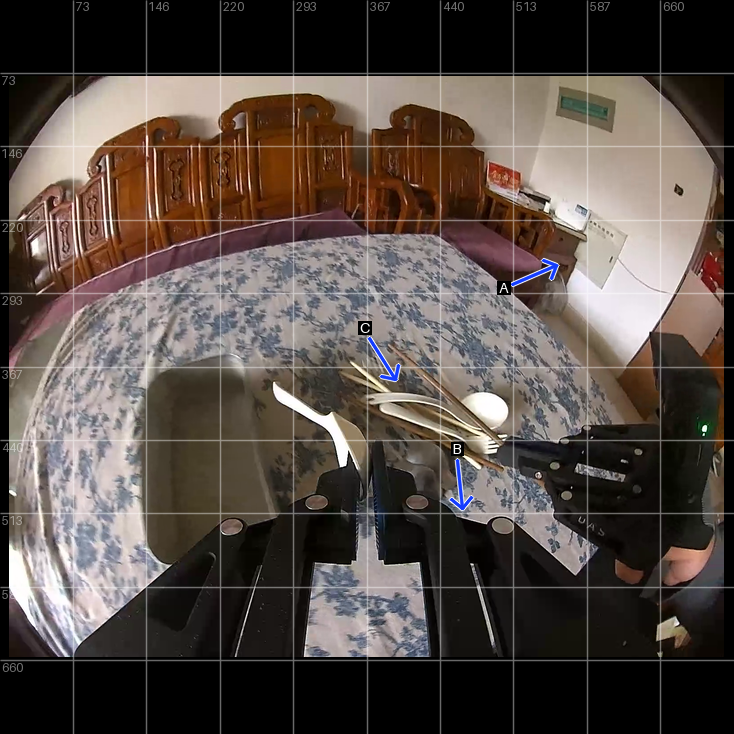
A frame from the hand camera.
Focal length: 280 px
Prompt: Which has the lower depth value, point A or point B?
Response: Point B

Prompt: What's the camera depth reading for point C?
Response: 13.6 inches

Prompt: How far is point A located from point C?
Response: 65.5 inches

